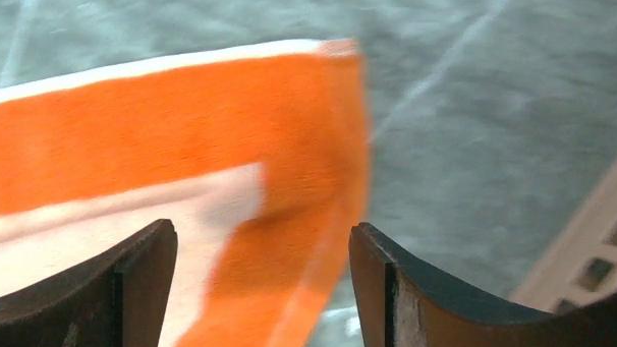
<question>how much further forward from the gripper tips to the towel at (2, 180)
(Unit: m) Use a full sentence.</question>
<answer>For the fingertips to be even with the towel at (2, 180), the arm must advance 0.037 m.</answer>
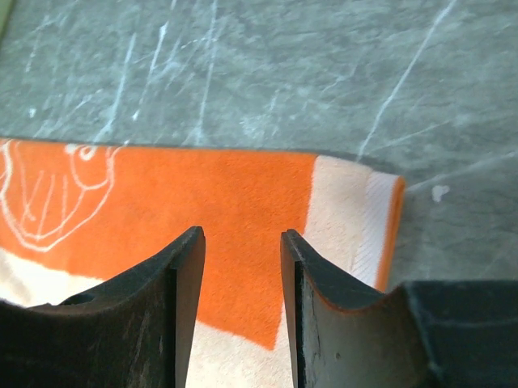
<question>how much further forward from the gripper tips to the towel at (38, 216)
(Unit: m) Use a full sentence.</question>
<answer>For the fingertips to be even with the towel at (38, 216), the arm must advance 0.125 m.</answer>
